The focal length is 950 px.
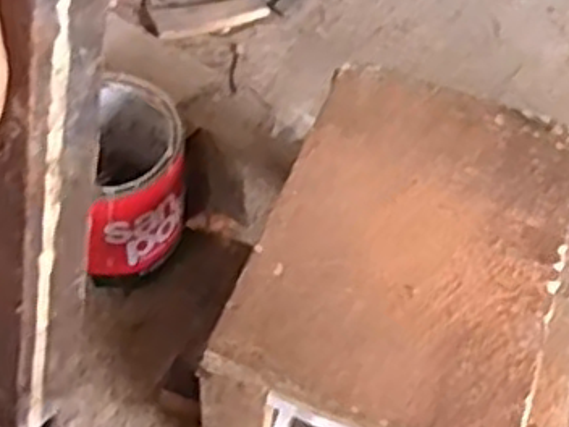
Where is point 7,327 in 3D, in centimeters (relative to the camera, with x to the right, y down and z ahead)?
(-15.3, 6.3, 52.1)

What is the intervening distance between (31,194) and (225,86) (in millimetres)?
665

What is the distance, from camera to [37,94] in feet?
1.424

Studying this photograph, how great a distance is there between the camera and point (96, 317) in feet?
3.023

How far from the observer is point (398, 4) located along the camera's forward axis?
1.217 meters

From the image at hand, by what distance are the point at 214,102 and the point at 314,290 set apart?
1.410 feet

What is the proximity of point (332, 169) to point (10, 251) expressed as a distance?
13.82 inches

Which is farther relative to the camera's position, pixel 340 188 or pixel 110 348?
pixel 110 348

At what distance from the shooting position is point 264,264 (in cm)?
72.4

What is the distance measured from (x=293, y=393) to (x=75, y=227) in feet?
0.783

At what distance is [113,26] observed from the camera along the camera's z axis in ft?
3.688

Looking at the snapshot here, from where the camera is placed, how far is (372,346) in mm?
695

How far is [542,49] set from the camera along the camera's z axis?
3.912 ft

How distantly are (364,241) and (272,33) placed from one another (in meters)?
0.497

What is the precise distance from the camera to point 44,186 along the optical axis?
0.472 meters

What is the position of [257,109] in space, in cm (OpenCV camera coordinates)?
(-3.1, -12.2, 109.7)

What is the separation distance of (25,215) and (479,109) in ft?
1.572

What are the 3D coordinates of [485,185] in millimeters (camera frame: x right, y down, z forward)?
(164, -24, 789)

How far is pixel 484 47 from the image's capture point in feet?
3.897
